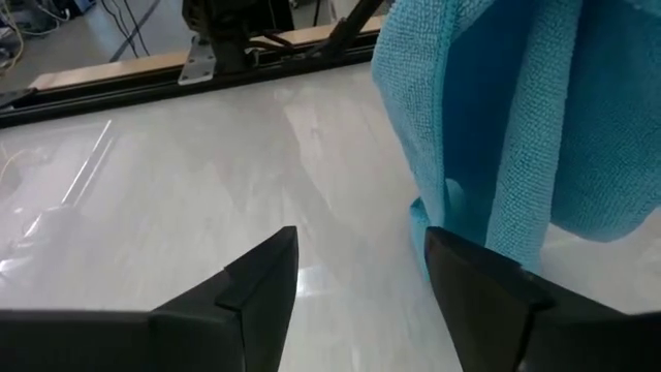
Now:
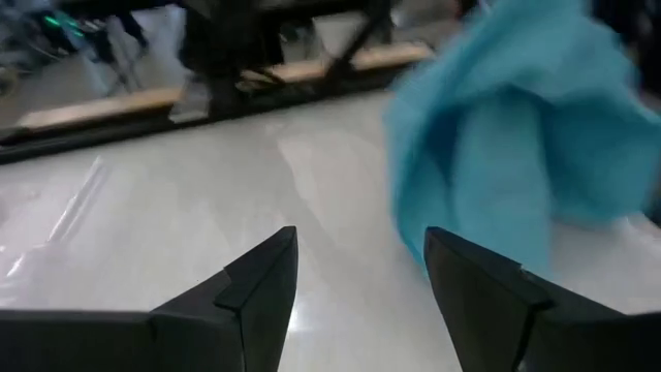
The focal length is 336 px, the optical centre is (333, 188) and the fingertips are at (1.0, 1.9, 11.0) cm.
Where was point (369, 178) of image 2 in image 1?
[375, 147]
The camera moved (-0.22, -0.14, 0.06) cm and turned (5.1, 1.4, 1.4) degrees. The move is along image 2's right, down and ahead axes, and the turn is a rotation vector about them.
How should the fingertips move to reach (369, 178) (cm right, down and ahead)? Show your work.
In image 1: (375, 147)
Lens distortion: small
With the camera's turn undone = (375, 147) rotated by (-5.1, -1.4, -1.4) degrees = (366, 176)
Disparity in x = 366 - 369 = -3 px, too small to triangulate
Estimated depth ≈ 35.0 cm
Right of the camera = (x - centre x) * depth / focal length = (369 - 333) * 35.0 / 336 = 3.8 cm
Down from the camera = (y - centre y) * depth / focal length = (178 - 188) * 35.0 / 336 = -1.0 cm
Offset = (right, down, depth) - fingertips = (3.8, -1.0, 35.0) - (1.0, 1.9, 11.0) = (2.8, -2.9, 24.0) cm
Is that point where the fingertips would close? no
